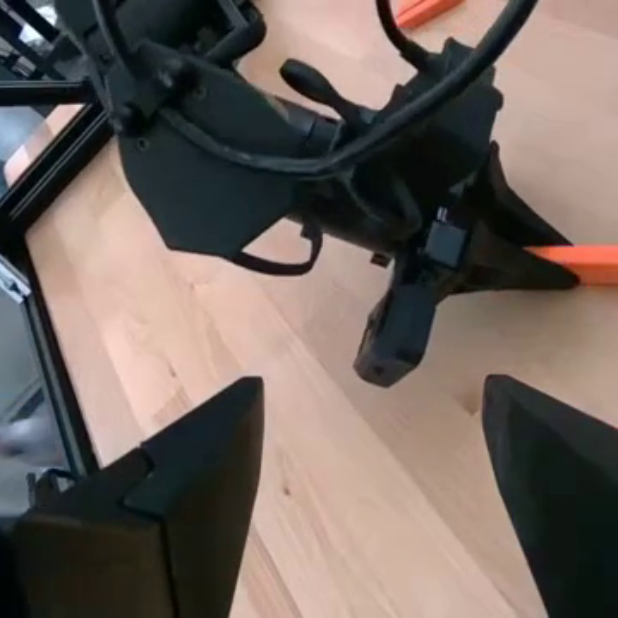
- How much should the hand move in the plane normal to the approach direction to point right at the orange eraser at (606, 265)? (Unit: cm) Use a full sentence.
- Aligning the claw with the orange eraser at (606, 265) in the gripper frame takes 13.1 centimetres to the right and 2.4 centimetres down.
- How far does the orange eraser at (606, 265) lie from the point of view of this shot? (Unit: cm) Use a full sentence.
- The camera sees the orange eraser at (606, 265) at a depth of 28.0 centimetres.
